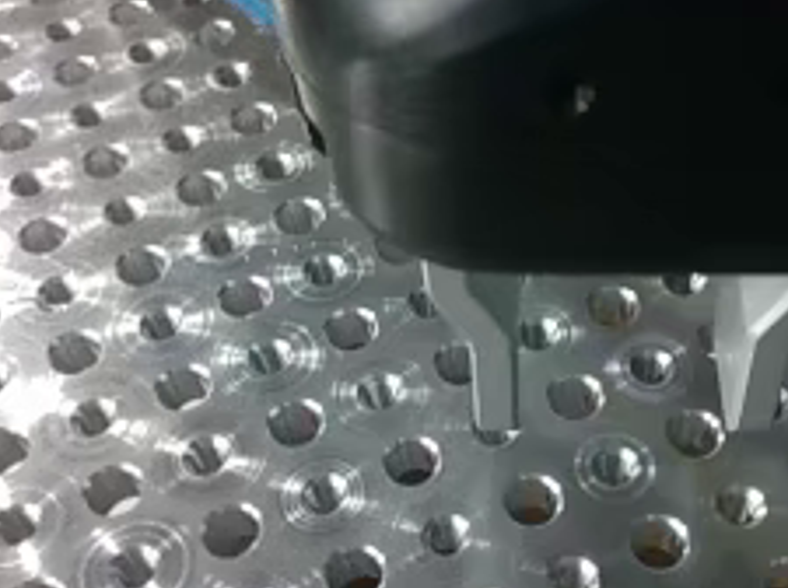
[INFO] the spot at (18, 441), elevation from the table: 0 mm
